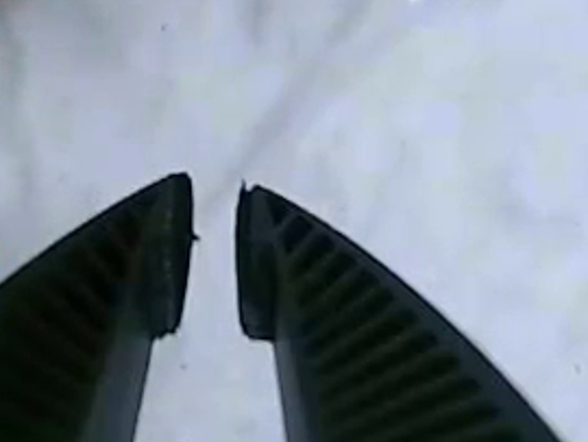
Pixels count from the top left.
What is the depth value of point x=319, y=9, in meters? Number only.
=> 0.157
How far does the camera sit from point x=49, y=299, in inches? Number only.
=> 4.4
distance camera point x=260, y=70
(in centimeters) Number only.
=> 16.0
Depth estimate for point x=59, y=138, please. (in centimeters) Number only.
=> 16.5
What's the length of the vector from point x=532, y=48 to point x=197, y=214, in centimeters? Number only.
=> 6.3
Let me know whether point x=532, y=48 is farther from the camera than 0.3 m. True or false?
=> False
